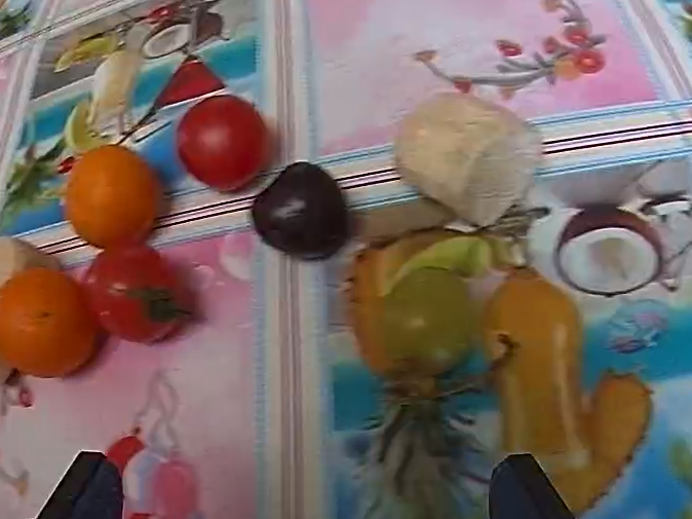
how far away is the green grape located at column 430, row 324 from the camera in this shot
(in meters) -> 0.155m
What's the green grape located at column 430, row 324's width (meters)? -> 0.025m
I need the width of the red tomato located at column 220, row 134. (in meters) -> 0.030m
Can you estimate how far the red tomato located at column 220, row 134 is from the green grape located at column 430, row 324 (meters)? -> 0.094m
